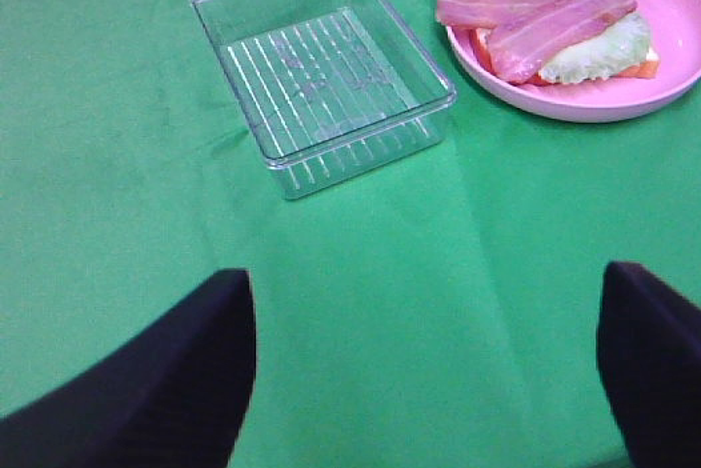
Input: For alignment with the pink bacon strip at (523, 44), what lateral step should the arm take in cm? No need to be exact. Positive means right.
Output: 8
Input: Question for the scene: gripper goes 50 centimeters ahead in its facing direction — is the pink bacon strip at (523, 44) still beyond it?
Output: Nope.
